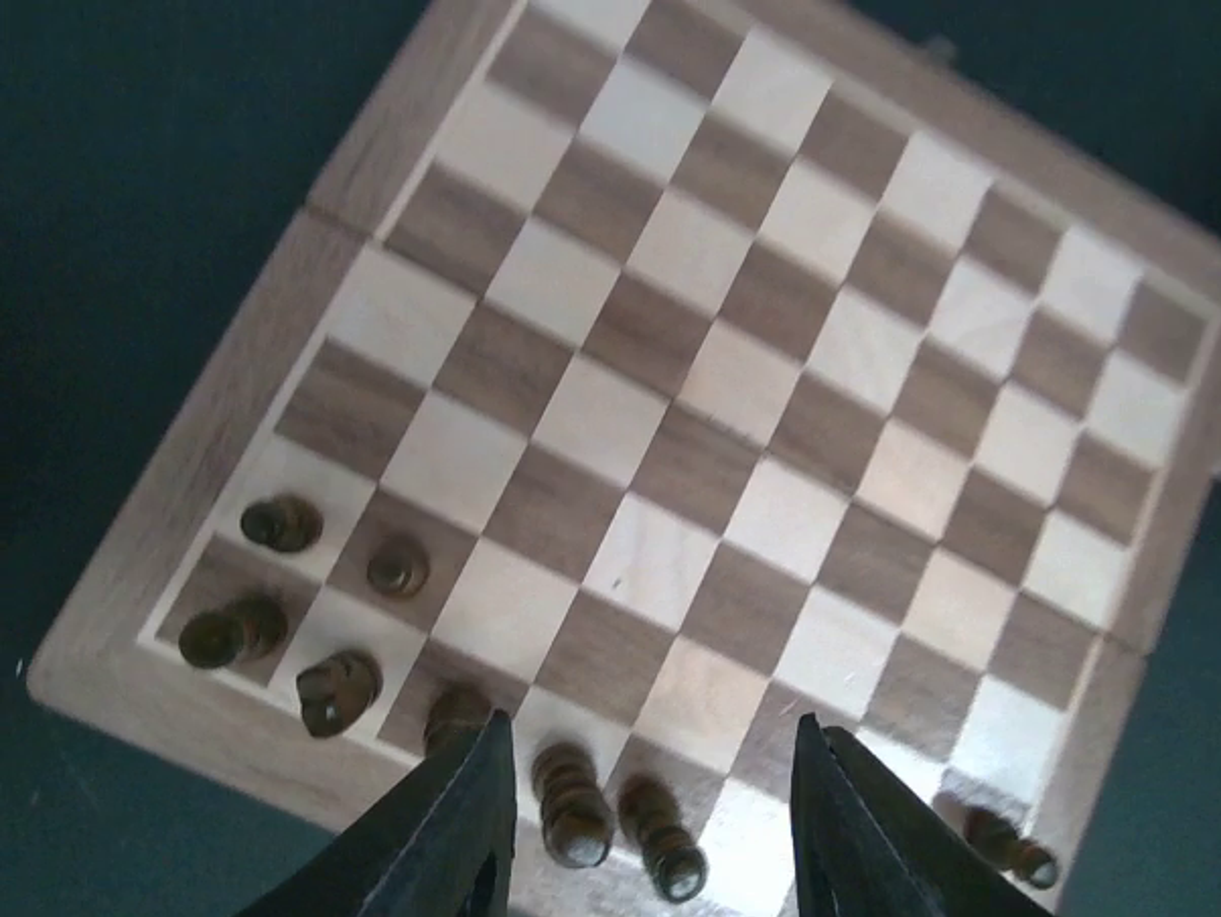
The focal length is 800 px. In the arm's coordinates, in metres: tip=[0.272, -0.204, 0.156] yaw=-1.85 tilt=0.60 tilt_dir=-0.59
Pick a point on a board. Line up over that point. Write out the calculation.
Board: pixel (777, 390)
Spot straight below the gripper: (567, 665)
Offset right in the picture ≈ 0.062 m
Offset up in the picture ≈ 0.079 m
Picture right, in the arm's axes = (cos(yaw), sin(yaw)) = (cos(-1.85), sin(-1.85)) = (-0.276, -0.961)
Picture up, in the arm's axes = (-sin(yaw), cos(yaw)) = (0.961, -0.276)
Move = offset right · picture right + offset up · picture up = 0.062 · (-0.276, -0.961) + 0.079 · (0.961, -0.276) = (0.059, -0.081) m
Goal = tip + move = (0.272, -0.204) + (0.059, -0.081) = (0.331, -0.285) m
Length of the move = √(0.059² + (-0.081)²) = 0.100 m
Lined up already (within 0.02 m)? 0.100 ≥ 0.02, so no
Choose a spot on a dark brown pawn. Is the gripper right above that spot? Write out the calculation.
Dark brown pawn: pixel (575, 810)
Spot straight below the gripper: (567, 665)
Offset right in the picture ≈ -0.001 m
Offset up in the picture ≈ -0.027 m
Picture right, in the arm's axes = (cos(yaw), sin(yaw)) = (cos(-1.85), sin(-1.85)) = (-0.276, -0.961)
Picture up, in the arm's axes = (-sin(yaw), cos(yaw)) = (0.961, -0.276)
Move = offset right · picture right + offset up · picture up = -0.001 · (-0.276, -0.961) + (-0.027) · (0.961, -0.276) = (-0.026, 0.008) m
Goal = tip + move = (0.272, -0.204) + (-0.026, 0.008) = (0.246, -0.196) m
Length of the move = √((-0.026)² + 0.008²) = 0.027 m
Lined up (within 0.02 m)? 0.027 ≥ 0.02, so no
